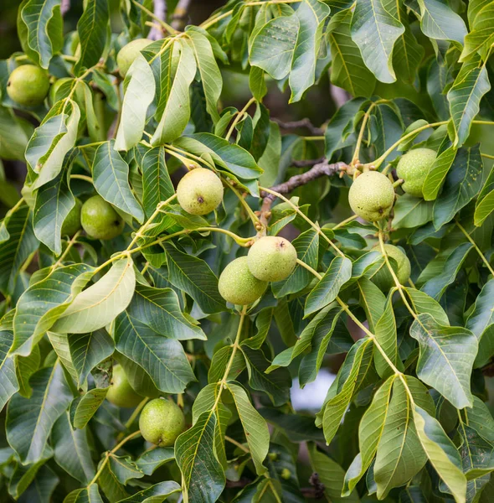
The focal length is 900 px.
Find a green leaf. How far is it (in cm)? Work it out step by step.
Pixel: (398, 444)
Endpoints: (387, 494), (401, 381)
Span in the image = √((401 - 387)² + (494 - 381)²) = 114 px
Actual span ≈ 9.4 cm
Depth = focal length × actual span / span in the image = 900 × 9.4 / 114 = 74.2 cm
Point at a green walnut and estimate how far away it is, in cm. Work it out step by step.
Pixel: (415, 169)
Endpoints: (407, 193), (422, 148)
Span in the image = √((422 - 407)² + (193 - 148)²) = 47 px
Actual span ≈ 4.5 cm
Depth = focal length × actual span / span in the image = 900 × 4.5 / 47 = 86.2 cm
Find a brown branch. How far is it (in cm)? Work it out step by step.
Pixel: (299, 182)
Endpoints: (260, 208), (345, 163)
Span in the image = √((345 - 260)² + (208 - 163)²) = 96 px
Actual span ≈ 10.5 cm
Depth = focal length × actual span / span in the image = 900 × 10.5 / 96 = 98.4 cm
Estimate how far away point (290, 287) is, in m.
0.844
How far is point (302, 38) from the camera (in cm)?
84.8
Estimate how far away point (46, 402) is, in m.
0.935
